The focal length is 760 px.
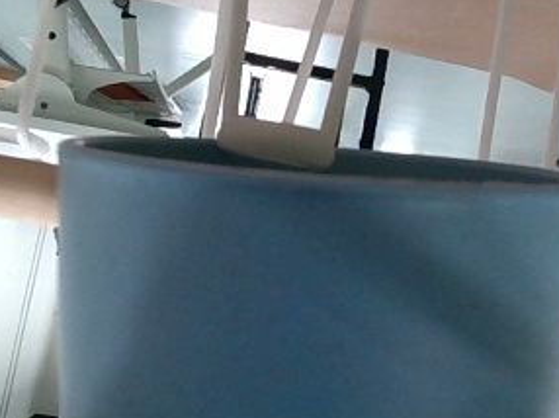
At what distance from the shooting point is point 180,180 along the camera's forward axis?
0.084 m

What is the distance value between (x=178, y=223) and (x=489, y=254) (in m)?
0.035

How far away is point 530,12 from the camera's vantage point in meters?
0.429

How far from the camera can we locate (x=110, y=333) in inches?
3.69

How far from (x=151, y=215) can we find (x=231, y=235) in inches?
0.39

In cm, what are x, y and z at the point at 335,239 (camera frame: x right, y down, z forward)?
(0.6, 0.3, 8.2)

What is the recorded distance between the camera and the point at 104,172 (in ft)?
0.297

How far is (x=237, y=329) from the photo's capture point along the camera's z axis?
0.281 feet

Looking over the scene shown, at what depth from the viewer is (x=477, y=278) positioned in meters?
0.085

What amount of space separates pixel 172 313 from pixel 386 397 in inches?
1.03

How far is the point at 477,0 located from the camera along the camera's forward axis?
429mm

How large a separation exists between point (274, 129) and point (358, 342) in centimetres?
5.5

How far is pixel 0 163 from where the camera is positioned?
169 millimetres

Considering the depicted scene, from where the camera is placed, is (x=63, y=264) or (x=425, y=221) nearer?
(x=425, y=221)

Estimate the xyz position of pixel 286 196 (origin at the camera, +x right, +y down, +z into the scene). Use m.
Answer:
(0.001, -0.001, 0.081)

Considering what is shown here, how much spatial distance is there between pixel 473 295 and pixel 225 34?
4.85 inches

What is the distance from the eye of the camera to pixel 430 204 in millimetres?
81

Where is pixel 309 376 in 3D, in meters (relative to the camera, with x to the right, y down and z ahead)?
(0.004, 0.019, 0.086)
